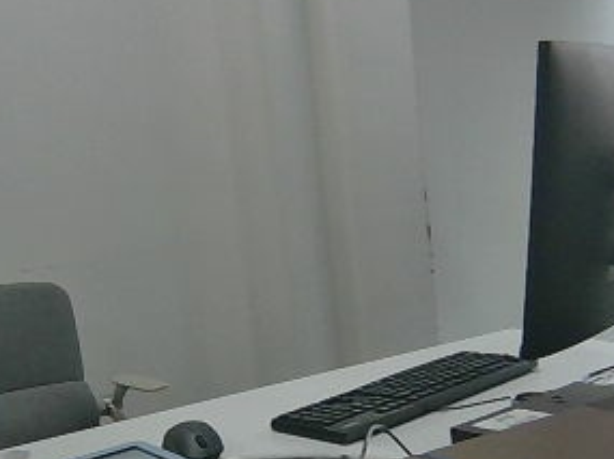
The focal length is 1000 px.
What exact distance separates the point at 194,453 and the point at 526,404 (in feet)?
1.311

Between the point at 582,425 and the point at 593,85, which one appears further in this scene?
the point at 593,85

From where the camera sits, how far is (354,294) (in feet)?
8.974

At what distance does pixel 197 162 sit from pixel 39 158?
0.483m

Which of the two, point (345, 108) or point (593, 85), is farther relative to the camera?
point (345, 108)

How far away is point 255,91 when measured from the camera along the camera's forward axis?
9.665ft

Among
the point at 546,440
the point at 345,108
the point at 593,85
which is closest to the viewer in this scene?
the point at 546,440

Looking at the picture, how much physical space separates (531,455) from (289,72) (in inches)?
79.98

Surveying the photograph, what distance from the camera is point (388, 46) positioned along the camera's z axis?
8.379 ft

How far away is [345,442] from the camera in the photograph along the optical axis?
1252 mm

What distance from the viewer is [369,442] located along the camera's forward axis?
1.249 metres

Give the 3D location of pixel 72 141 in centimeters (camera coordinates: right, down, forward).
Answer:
(-63.9, -24.1, 271.5)

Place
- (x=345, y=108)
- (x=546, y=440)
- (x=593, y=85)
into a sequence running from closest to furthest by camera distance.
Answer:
(x=546, y=440) → (x=593, y=85) → (x=345, y=108)

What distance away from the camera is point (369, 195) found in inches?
104.54

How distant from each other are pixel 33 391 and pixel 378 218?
988mm

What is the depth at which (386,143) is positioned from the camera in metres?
2.594

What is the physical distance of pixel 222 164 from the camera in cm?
299.1

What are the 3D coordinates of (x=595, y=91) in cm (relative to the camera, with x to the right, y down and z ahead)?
(29.6, -14.0, 107.8)

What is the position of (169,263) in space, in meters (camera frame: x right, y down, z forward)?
(-0.400, 0.099, 2.887)

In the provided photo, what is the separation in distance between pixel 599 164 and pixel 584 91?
9.2cm

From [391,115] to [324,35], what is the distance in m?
0.312

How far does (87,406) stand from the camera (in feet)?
7.480
